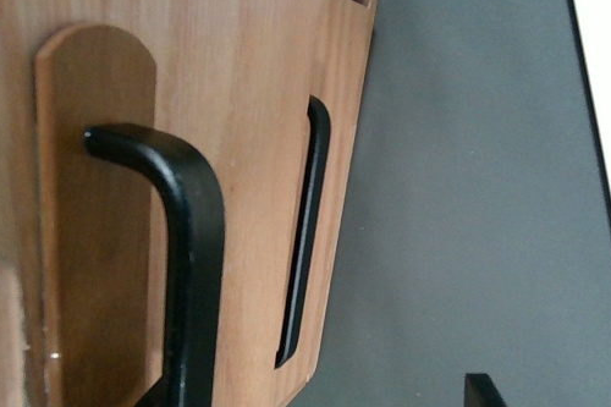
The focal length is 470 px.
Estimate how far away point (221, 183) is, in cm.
17.1
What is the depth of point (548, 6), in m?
0.308
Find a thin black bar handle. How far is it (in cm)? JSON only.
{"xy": [318, 114], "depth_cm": 24.8}
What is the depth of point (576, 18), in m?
0.303
